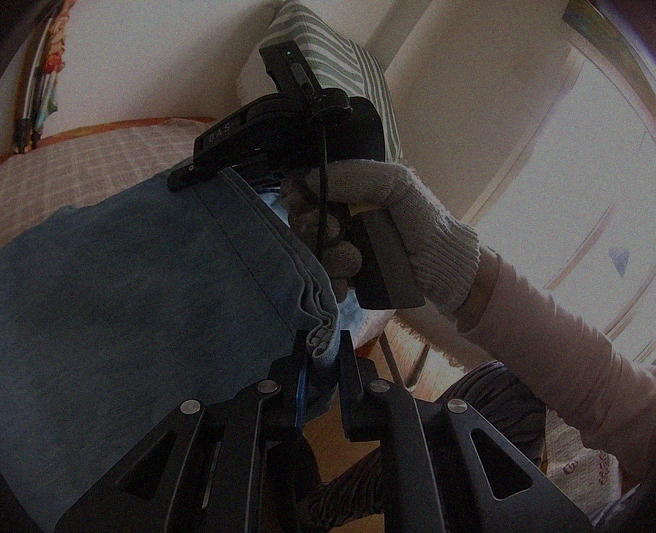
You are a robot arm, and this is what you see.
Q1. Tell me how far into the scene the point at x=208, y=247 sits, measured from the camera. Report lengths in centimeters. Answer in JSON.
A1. {"result_cm": 16.8}

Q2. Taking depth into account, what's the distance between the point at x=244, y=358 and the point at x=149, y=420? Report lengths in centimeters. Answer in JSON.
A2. {"result_cm": 7.5}

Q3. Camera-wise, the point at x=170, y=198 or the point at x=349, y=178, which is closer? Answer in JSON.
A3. {"result": "point at x=349, y=178"}

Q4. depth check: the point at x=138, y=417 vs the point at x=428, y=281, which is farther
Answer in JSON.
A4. {"result": "point at x=428, y=281"}

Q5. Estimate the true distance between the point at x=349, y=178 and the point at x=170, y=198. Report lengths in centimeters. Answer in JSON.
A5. {"result_cm": 15.4}

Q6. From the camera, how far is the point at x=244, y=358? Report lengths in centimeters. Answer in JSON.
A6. {"result_cm": 13.4}

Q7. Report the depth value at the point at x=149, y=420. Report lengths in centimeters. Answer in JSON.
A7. {"result_cm": 10.0}

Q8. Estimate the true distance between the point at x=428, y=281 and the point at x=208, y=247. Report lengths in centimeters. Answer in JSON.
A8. {"result_cm": 16.2}

